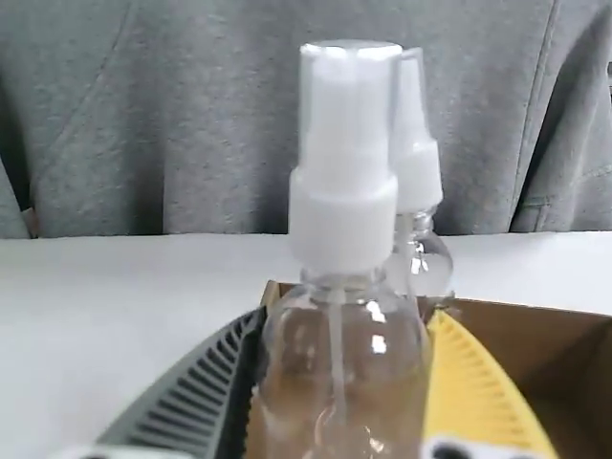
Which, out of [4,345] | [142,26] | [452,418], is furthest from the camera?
[142,26]

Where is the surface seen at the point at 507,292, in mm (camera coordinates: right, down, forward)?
(125, 38, 270)

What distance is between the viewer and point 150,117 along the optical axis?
287 mm

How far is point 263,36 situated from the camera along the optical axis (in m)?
0.259

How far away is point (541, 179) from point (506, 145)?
4.8cm

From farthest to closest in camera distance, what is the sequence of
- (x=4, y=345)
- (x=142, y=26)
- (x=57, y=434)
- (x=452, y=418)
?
(x=142, y=26)
(x=4, y=345)
(x=57, y=434)
(x=452, y=418)

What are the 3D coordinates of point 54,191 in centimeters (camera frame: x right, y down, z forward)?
(-18.2, -2.9, 31.5)

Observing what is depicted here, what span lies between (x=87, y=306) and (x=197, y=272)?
0.063 m

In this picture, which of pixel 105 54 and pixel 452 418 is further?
pixel 105 54

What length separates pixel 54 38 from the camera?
0.267 m

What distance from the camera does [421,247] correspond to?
126 mm

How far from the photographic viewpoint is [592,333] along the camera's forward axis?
0.186 metres

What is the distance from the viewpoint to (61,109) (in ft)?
0.947

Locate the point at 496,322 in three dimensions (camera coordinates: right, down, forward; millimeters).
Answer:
(83, 40, 190)

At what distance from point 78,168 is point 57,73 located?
0.209ft

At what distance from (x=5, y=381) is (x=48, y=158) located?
6.74 inches

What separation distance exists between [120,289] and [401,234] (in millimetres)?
189

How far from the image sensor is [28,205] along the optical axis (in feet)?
1.090

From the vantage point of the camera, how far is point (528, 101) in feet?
0.982

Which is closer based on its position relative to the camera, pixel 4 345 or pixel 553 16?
pixel 4 345

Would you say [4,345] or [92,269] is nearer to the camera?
[4,345]

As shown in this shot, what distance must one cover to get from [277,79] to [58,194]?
0.181m

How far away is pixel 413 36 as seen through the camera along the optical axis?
0.864ft
